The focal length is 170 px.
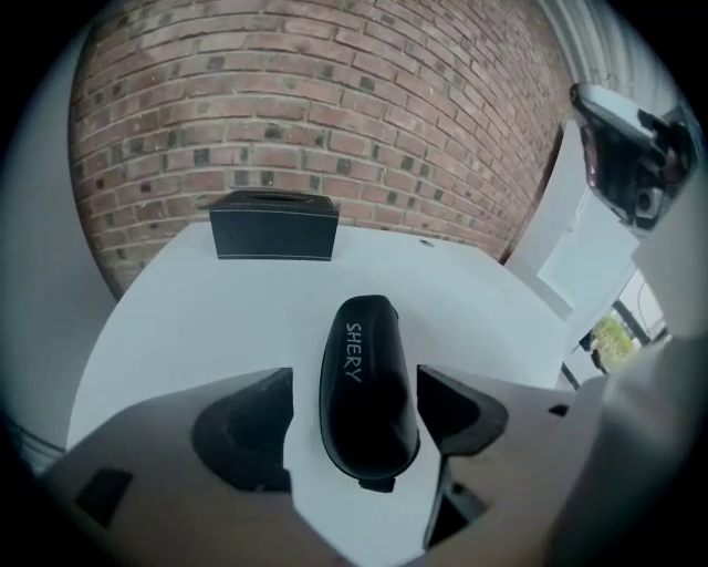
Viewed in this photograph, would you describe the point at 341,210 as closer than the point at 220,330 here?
No

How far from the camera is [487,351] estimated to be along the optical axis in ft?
0.70

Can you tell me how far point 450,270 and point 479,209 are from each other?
1.749 feet

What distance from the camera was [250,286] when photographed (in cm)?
21.5

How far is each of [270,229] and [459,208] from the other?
0.75m

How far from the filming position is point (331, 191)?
0.43 meters

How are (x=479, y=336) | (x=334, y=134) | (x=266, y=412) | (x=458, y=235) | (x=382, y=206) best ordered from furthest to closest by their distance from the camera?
(x=458, y=235)
(x=382, y=206)
(x=334, y=134)
(x=479, y=336)
(x=266, y=412)

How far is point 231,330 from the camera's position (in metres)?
0.16

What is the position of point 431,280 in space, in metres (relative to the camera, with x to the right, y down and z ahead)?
(0.171, -0.008, 0.354)

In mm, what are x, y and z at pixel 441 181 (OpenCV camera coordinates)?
(315, -379, 514)

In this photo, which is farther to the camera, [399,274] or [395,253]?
[395,253]

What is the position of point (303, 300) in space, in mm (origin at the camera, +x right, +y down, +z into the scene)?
(-71, 23, 220)

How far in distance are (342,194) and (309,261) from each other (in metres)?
0.27

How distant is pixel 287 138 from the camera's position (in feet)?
1.00

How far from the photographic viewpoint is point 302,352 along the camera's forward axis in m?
0.16

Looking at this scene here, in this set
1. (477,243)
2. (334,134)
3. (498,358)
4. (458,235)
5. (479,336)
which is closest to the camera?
(498,358)

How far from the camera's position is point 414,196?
526 mm

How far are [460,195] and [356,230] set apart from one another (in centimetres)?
49.0

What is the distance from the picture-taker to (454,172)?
502 mm

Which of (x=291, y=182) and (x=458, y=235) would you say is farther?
(x=458, y=235)

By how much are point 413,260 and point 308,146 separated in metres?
0.40

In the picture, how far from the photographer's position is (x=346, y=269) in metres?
0.31
